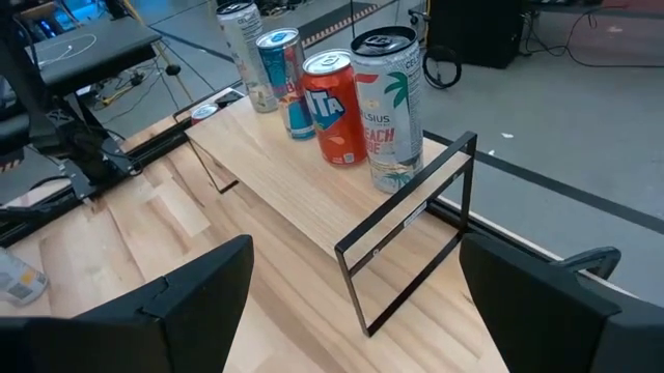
Is the tool tip left of the orange can seen at (328,82)?
A) Yes
B) No
B
How far forward is the orange can seen at (328,82), measured from the fingertips along where the gripper points?
A) 89.0 centimeters
B) 47.2 centimeters
C) 25.1 centimeters
C
need the TCP aimed at the orange can seen at (328,82), camera frame up or down?
A) down
B) up
B
